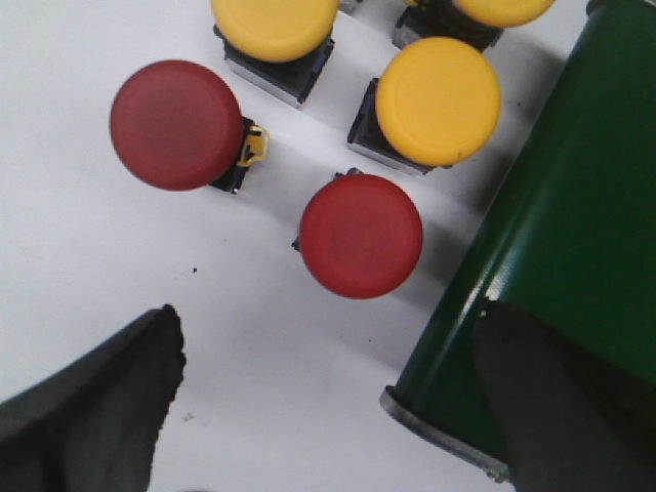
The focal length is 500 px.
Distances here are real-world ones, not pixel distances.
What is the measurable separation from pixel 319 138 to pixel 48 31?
0.405ft

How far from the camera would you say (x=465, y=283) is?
0.165 meters

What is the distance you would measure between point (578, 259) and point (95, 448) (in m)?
0.147

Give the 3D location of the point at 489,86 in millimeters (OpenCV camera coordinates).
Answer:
(49, -41, 153)

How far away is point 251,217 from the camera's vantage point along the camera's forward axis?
8.82 inches

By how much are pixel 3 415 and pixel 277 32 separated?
0.387 feet

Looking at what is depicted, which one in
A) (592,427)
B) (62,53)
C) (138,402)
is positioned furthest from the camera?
(62,53)

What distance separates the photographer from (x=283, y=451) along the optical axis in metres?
0.228

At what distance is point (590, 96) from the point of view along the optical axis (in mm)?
163

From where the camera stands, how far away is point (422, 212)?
228mm

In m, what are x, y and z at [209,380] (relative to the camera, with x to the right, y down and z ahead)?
(-0.053, 0.070, 0.225)

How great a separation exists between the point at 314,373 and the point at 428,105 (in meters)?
0.134

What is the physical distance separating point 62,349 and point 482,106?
7.78 inches

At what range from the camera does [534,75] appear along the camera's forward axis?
0.228 metres

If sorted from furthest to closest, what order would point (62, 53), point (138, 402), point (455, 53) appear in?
1. point (62, 53)
2. point (455, 53)
3. point (138, 402)

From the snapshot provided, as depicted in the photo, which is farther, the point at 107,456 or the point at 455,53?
the point at 455,53

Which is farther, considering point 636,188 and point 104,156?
point 104,156

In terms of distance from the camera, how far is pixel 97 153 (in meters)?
0.219

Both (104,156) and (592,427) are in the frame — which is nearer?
(592,427)

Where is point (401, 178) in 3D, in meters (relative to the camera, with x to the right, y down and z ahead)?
(0.033, -0.020, 0.227)

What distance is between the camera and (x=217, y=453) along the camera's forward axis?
0.742ft

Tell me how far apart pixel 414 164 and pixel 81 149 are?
142 millimetres

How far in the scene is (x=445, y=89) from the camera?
0.152m
